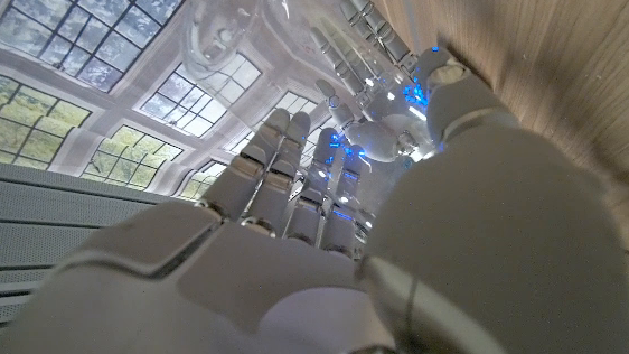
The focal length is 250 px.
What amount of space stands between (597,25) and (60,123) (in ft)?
2.96

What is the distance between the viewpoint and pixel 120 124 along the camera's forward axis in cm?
64.3

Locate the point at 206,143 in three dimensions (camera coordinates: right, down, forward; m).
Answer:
(-0.337, -0.096, 0.791)

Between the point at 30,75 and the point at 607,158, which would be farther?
the point at 30,75

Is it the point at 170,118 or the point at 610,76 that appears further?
the point at 170,118

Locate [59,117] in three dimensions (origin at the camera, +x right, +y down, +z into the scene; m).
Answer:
(-0.581, -0.126, 0.585)

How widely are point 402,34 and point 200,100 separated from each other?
51.7 cm

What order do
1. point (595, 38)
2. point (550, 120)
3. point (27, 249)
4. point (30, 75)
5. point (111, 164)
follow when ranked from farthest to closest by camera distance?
1. point (27, 249)
2. point (111, 164)
3. point (30, 75)
4. point (550, 120)
5. point (595, 38)

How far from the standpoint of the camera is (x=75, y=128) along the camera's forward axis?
61.8 cm

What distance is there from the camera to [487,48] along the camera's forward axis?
0.31 meters

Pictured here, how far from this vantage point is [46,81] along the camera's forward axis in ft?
1.68

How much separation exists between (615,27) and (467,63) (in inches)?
8.81

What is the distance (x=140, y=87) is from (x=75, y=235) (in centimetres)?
110.0

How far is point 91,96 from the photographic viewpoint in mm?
565

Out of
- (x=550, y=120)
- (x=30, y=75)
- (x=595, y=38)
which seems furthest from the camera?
(x=30, y=75)

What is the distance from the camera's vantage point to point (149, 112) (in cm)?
64.3

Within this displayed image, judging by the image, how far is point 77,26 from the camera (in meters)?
0.46

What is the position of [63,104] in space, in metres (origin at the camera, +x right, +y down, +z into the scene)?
(-0.549, -0.146, 0.560)

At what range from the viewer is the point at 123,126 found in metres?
0.65

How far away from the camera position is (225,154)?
2.810 ft

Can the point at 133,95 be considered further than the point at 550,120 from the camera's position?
Yes

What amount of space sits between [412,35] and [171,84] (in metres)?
0.55

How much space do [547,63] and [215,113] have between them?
69.9 centimetres
